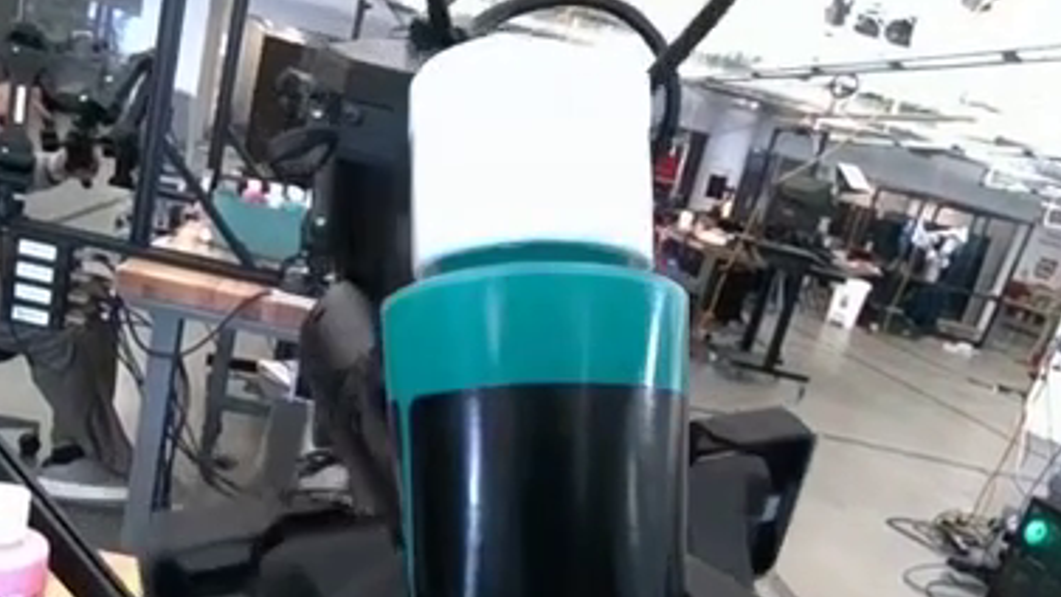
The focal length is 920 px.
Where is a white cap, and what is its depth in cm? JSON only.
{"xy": [536, 136], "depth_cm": 8.8}
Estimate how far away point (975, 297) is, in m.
5.404
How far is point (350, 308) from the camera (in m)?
0.297
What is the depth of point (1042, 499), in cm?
328.4
